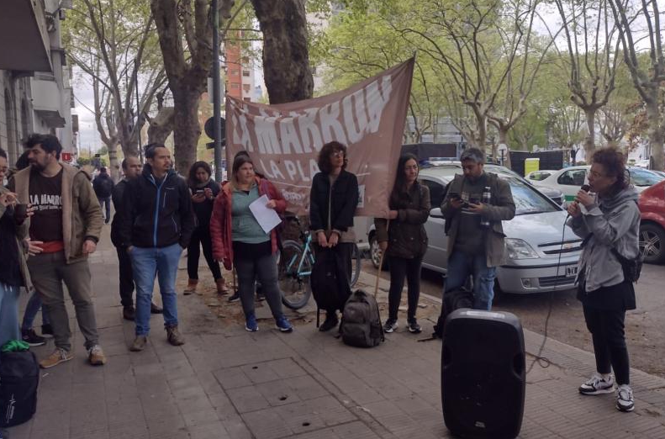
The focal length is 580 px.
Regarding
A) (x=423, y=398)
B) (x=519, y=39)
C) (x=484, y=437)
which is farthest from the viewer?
(x=519, y=39)

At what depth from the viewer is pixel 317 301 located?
580 cm

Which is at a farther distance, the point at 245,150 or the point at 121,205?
the point at 245,150

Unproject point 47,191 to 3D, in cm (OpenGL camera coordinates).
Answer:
(-224, 22, -465)

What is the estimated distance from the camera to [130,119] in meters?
27.4

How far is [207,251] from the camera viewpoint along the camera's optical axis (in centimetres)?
778

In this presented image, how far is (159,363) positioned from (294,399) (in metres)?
1.48

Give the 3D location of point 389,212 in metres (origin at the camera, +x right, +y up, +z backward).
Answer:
(0.55, 0.07, -5.59)

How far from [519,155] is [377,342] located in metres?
29.9

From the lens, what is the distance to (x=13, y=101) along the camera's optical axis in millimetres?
13757

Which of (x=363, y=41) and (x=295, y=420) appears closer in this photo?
(x=295, y=420)

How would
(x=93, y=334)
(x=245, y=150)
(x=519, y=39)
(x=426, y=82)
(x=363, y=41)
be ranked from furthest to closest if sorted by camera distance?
(x=426, y=82) > (x=363, y=41) > (x=519, y=39) > (x=245, y=150) > (x=93, y=334)

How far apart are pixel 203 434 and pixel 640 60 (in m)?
38.5

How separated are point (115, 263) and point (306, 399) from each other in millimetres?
7488

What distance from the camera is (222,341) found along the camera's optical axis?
5.74 metres

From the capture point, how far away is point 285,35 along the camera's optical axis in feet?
24.6

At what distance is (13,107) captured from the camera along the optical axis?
44.6ft

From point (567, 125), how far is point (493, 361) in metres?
50.4

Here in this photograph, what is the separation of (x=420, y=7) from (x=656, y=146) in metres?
10.4

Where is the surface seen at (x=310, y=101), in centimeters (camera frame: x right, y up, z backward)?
(-24, 128, -633)

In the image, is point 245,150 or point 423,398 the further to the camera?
point 245,150

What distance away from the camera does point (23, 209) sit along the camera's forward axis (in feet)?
12.5

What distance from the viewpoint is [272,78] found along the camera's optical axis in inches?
300
